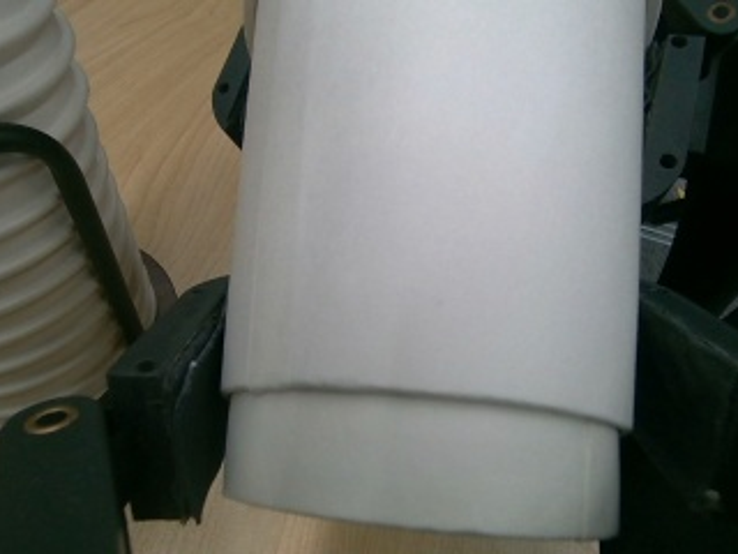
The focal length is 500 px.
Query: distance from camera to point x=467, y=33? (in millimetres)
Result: Point x=467, y=33 sits about 63mm away.
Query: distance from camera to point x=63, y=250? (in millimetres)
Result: Point x=63, y=250 sits about 137mm away.
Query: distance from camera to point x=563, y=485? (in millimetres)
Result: Point x=563, y=485 sits about 62mm away.
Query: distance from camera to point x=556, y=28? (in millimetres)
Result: Point x=556, y=28 sits about 65mm away.
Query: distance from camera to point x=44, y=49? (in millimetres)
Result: Point x=44, y=49 sits about 112mm away.
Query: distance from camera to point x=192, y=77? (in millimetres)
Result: Point x=192, y=77 sits about 345mm away.
